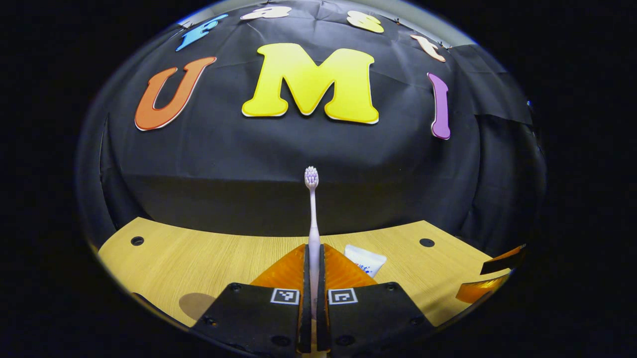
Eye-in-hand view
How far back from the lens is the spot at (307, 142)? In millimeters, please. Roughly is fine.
388 mm
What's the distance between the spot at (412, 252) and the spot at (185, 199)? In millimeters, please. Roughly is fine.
661 mm
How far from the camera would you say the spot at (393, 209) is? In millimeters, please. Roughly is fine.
515 mm
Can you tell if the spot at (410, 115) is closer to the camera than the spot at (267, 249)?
no
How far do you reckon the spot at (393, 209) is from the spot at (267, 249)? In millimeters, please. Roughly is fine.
437 mm
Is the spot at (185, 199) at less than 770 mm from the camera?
yes
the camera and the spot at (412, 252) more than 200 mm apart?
yes
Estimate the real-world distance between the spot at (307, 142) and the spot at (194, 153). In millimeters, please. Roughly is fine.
305 mm
